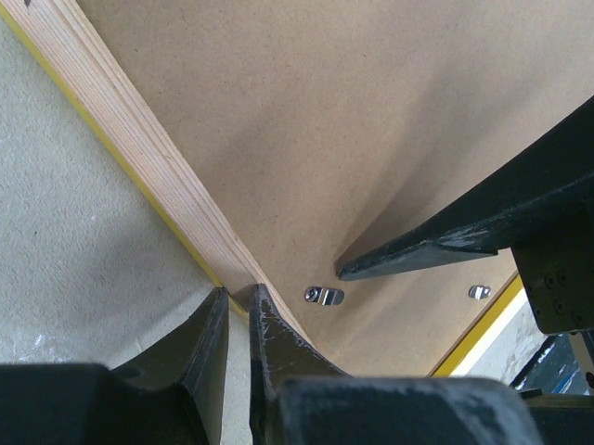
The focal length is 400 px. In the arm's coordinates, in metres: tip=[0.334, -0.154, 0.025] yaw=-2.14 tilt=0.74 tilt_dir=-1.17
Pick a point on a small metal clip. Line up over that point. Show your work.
Small metal clip: at (322, 296)
Going straight down, the gripper lands at: (225, 280)
Offset right in the image ≈ 0.044 m
Offset up in the image ≈ -0.013 m
Image right, in the arm's axes = (cos(yaw), sin(yaw)) = (cos(-2.14), sin(-2.14)) = (-0.539, -0.842)
Image up, in the arm's axes = (-sin(yaw), cos(yaw)) = (0.842, -0.539)
Move = offset right × image right + offset up × image up = 0.044 × (-0.539, -0.842) + (-0.013) × (0.842, -0.539) = (-0.035, -0.030) m
Goal = tip + move = (0.334, -0.154) + (-0.035, -0.030) = (0.299, -0.184) m
Distance to move = √((-0.035)² + (-0.030)²) = 0.046 m
Lined up to begin with (within 0.02 m)? 0.046 ≥ 0.02, so no
